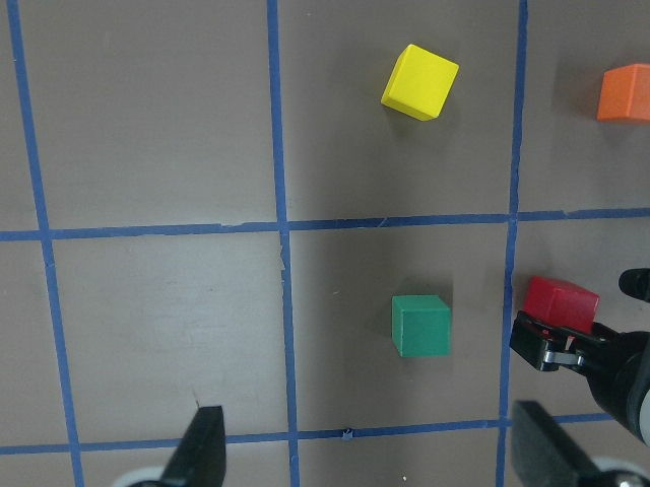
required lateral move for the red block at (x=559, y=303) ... Right.
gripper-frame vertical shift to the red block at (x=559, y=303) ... 1.3 inches down.
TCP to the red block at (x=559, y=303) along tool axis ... 11.9 inches.
